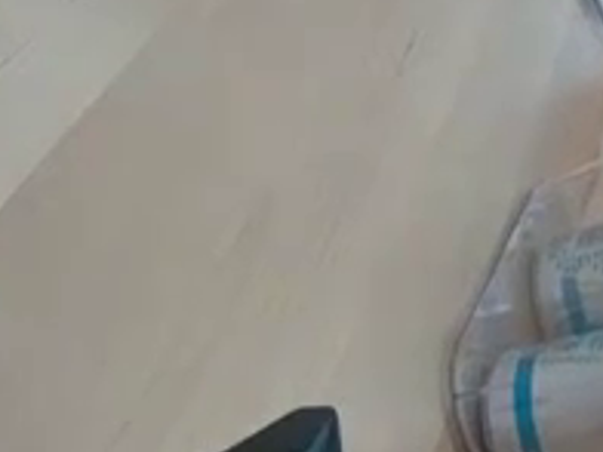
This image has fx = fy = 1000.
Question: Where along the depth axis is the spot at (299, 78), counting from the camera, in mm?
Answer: 300 mm

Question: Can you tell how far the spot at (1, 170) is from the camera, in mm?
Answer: 215 mm

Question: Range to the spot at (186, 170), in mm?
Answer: 253 mm

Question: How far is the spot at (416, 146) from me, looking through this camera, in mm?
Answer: 339 mm

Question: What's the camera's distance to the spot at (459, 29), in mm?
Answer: 390 mm

